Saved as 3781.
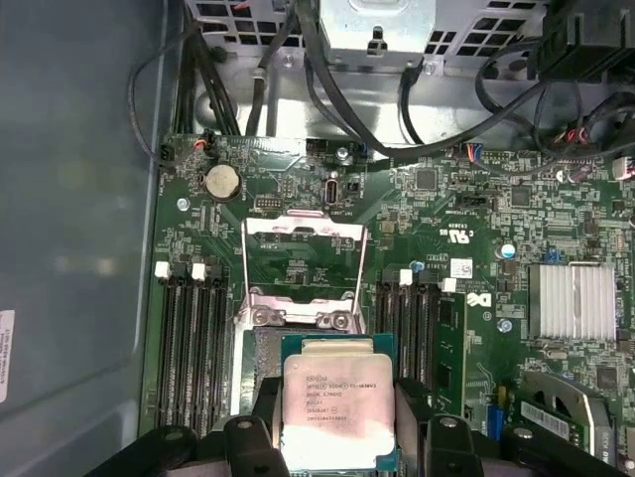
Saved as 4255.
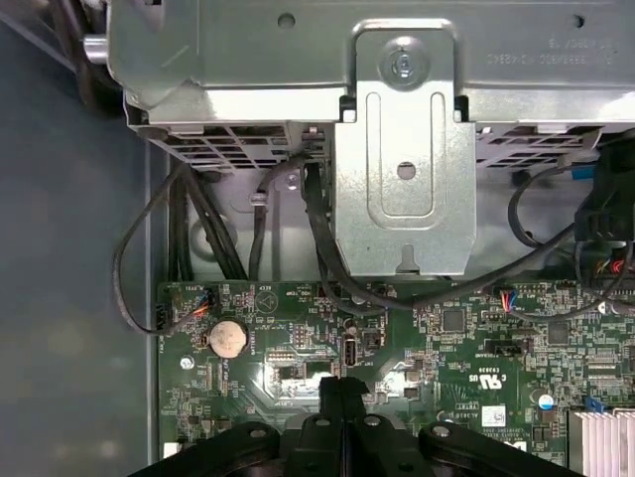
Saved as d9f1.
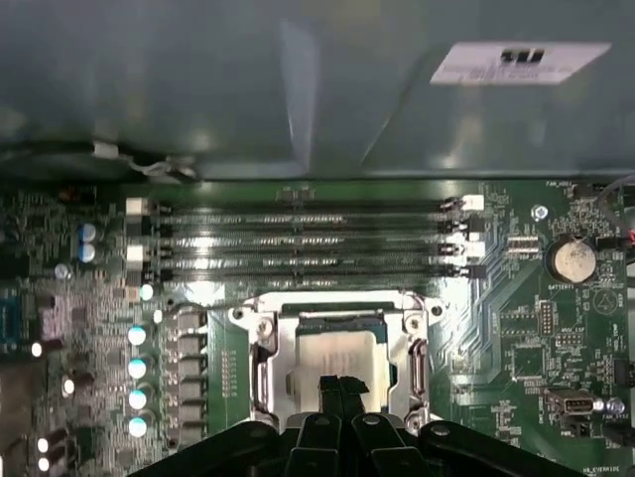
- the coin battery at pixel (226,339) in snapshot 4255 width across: 0.020 meters
